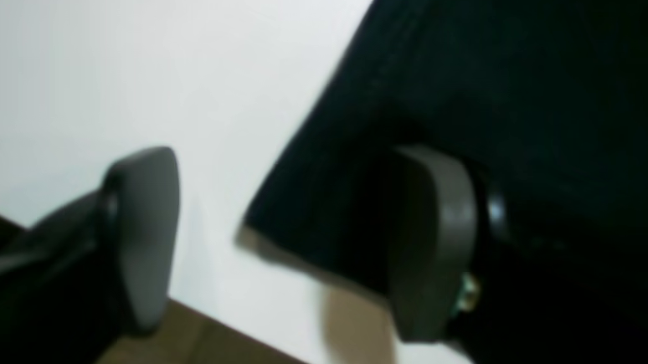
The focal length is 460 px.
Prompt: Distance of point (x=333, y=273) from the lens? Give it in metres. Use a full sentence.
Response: Looking through the camera, point (x=333, y=273) is about 0.137 metres away.

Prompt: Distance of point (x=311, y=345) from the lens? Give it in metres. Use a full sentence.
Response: Looking through the camera, point (x=311, y=345) is about 0.140 metres away.

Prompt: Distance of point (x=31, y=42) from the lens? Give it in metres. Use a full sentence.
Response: Looking through the camera, point (x=31, y=42) is about 0.128 metres away.

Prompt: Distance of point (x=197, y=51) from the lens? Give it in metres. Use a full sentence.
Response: Looking through the camera, point (x=197, y=51) is about 0.129 metres away.

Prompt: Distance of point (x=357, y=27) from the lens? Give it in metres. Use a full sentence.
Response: Looking through the camera, point (x=357, y=27) is about 0.129 metres away.

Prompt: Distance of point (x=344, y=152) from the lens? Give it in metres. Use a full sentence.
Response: Looking through the camera, point (x=344, y=152) is about 0.132 metres away.

